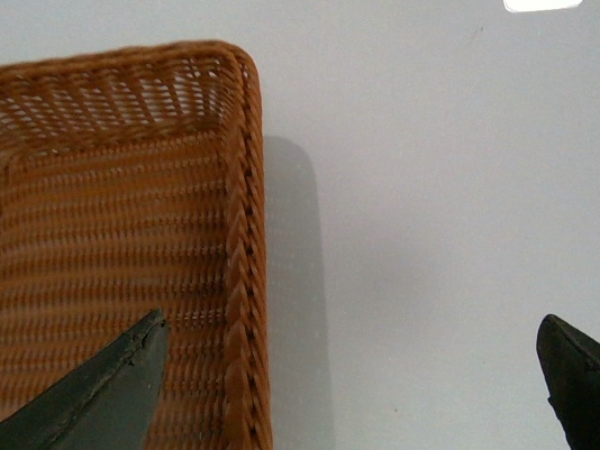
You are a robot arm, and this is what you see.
1. depth of the spot at column 162, row 62
Give it in centimetres. Return JSON.
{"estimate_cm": 27.6}
2. depth from camera for the spot at column 143, row 413
Give it in centimetres. Return JSON.
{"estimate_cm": 8.9}
3. please estimate depth for the spot at column 225, row 333
Give it in centimetres. Return JSON.
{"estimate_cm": 27.1}
4. What's the camera depth reading for the spot at column 317, row 260? Give it in centimetres. Return JSON.
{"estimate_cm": 30.2}
5. From where this photo was taken, how far away is the spot at column 106, row 69? Give it in centimetres. Return JSON.
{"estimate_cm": 27.8}
6. Measure the straight-line distance from the spot at column 143, row 413 to the spot at column 225, row 333. Give it in centimetres. Return JSON.
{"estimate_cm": 18.5}
7. How far off is the spot at column 528, row 211 from the spot at column 550, row 273? Give it in centimetres. Return JSON.
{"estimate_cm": 4.5}
